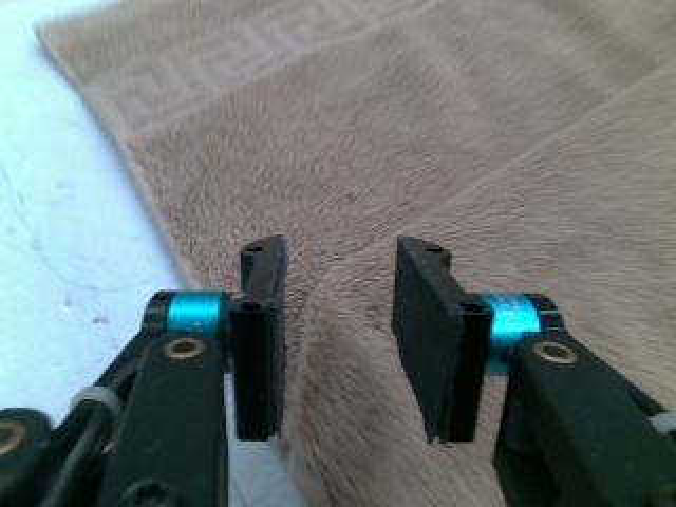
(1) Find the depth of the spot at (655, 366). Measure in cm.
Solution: 15.8 centimetres.
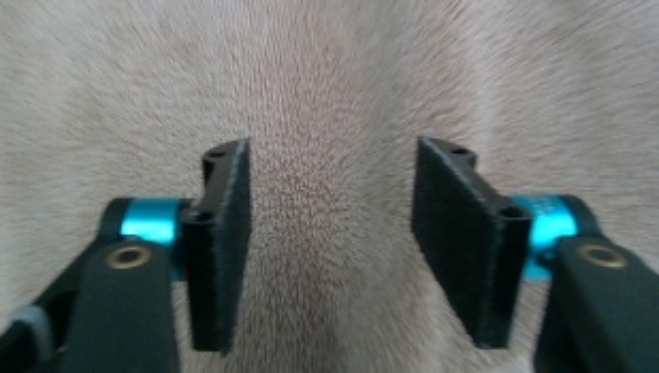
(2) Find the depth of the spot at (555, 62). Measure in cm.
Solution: 17.8 centimetres.
